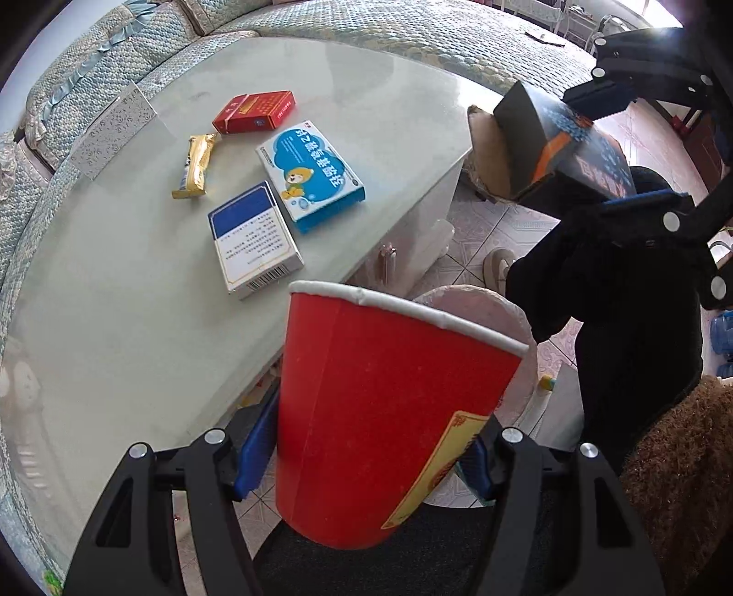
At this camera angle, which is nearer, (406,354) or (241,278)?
(406,354)

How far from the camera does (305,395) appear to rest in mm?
76

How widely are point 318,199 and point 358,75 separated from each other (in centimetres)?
24.6

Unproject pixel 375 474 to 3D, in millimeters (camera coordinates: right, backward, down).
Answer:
(3, -67, 45)

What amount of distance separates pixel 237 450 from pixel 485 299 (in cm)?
42.5

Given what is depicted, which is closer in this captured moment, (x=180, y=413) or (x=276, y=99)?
(x=180, y=413)

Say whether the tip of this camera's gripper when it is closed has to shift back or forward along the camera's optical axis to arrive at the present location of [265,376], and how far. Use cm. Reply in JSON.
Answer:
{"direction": "forward", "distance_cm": 8.1}

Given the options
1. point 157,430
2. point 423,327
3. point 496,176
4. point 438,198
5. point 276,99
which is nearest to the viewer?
point 423,327

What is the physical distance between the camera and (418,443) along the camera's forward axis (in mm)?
67

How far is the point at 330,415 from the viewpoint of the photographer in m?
0.07

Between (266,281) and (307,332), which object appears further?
(266,281)

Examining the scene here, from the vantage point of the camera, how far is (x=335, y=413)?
0.229ft

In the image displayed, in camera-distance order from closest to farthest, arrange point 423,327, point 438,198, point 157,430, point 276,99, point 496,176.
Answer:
point 423,327
point 496,176
point 157,430
point 276,99
point 438,198

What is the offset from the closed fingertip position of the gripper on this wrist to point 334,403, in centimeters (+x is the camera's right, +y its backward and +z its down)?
(-0.7, 6.0, -1.0)

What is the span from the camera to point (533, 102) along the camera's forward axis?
6.8cm

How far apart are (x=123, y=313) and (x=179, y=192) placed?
0.14 metres

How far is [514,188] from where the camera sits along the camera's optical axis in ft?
0.28

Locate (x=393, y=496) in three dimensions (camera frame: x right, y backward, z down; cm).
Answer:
(0.9, -6.8, 5.4)

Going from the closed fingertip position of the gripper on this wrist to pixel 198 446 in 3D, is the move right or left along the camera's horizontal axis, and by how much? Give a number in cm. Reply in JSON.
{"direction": "left", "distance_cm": 4.9}

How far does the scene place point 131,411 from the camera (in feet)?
0.63

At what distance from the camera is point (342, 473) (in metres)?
0.07

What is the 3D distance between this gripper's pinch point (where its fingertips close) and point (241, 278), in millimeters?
122

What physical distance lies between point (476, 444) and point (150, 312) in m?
0.28

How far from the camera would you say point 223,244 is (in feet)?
0.66

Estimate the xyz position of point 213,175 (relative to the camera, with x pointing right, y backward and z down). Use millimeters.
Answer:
(-164, -252, -146)

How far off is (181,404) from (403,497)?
8.18 inches

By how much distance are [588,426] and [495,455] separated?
418 millimetres
